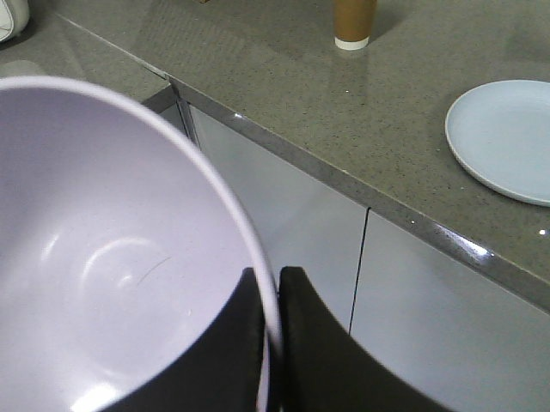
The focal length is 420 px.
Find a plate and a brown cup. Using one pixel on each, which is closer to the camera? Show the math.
Plate: at (497, 124), depth ≈ 57.6 cm
Brown cup: at (354, 15), depth ≈ 67.9 cm
Compare the depths: 57.6 < 67.9
Answer: plate
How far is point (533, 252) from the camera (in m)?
0.458
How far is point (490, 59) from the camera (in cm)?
68.1
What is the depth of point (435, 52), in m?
0.708
